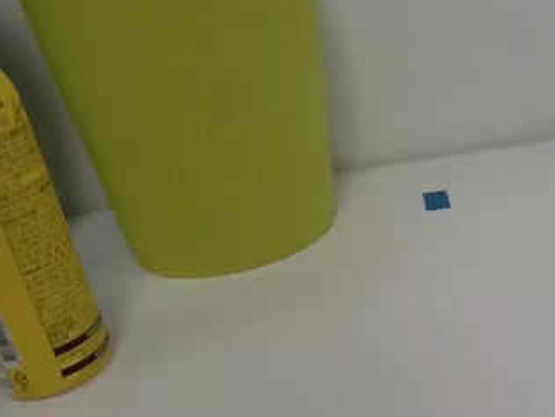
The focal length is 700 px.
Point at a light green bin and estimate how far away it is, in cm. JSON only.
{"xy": [190, 73], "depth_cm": 40.0}
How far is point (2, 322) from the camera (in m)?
0.34
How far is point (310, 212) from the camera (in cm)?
48.6
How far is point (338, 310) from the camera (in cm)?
40.8
